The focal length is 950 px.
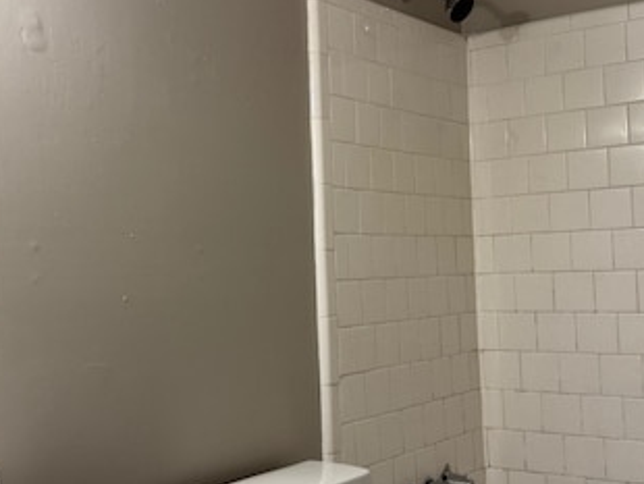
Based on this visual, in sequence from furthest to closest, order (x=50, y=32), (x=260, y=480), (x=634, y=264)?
(x=634, y=264) > (x=260, y=480) > (x=50, y=32)

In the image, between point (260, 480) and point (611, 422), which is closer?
point (260, 480)

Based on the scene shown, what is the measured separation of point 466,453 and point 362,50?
1.28 meters

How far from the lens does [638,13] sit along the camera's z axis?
9.32ft

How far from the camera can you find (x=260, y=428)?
2177mm

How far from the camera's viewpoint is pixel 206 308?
80.0 inches

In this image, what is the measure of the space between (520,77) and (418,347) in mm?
945

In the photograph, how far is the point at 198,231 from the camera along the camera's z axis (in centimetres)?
202

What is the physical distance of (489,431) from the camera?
3.08m

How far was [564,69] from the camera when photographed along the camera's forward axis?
2959 mm

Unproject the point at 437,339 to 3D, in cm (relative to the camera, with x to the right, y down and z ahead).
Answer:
(34, 29, 285)

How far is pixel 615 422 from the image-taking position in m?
2.85

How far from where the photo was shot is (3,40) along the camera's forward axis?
1621mm

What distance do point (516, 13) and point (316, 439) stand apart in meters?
1.55

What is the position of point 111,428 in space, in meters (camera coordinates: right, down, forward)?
(-0.40, 0.36, 1.78)

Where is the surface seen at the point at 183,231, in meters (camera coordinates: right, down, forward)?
(-0.29, -0.02, 1.98)

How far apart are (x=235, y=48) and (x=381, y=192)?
67cm

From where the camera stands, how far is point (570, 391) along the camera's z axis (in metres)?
2.94

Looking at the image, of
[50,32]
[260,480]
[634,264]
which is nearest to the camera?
[50,32]

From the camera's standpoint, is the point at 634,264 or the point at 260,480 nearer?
the point at 260,480

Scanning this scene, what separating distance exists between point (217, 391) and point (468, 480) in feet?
3.73

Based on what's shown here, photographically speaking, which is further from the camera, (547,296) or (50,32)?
(547,296)

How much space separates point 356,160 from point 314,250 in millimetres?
304
